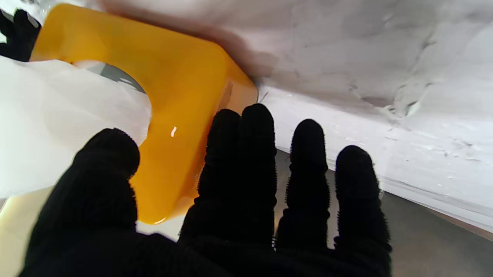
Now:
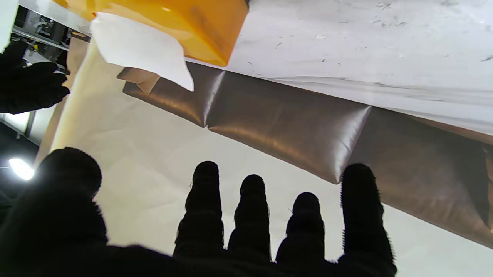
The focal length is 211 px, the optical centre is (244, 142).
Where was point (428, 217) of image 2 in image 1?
out of view
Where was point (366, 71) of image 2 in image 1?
[394, 172]
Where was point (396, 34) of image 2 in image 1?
[459, 164]
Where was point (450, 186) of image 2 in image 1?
out of view
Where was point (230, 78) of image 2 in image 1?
hidden
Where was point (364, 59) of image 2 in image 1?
[398, 166]
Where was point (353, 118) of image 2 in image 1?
hidden
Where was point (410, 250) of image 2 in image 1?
out of view
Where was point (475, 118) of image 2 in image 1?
out of view
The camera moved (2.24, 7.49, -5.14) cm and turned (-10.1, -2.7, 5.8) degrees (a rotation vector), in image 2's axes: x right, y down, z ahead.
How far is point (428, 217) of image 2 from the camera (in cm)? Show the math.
Match in image 1: out of view, so can't triangulate
Depth by eye: about 41.4 cm
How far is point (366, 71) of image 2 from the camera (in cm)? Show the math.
Match in image 1: (394, 172)
Lens distortion: small
Without the rotation = (394, 172) rotated by (10.1, 2.7, -5.8) degrees = (409, 119)
Parallax in y = 119 - 71 = 48 px
Pixels from centre = 119 - 142 = -23 px
Depth = (focal length * move down - pixels from centre * move ahead) / parallax = (211 * 7.49 - (-23) * (-5.14)) / 48 = (1580.39 - 118.22) / 48 = 1462.17 / 48 = 30.5 cm
